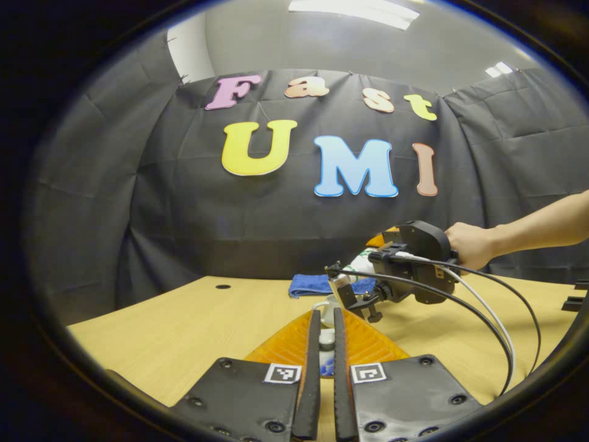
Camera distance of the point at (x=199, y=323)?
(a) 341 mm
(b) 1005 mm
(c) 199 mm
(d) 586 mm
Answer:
a
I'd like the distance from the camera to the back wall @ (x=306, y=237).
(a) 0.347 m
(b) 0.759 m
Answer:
b
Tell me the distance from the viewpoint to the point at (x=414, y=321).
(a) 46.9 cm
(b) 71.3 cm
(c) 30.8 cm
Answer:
c
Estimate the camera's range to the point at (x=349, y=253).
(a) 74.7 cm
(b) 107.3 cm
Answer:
a
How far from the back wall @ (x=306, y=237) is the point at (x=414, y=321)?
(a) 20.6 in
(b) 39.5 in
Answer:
a
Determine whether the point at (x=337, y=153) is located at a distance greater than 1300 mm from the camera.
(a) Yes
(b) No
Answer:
b
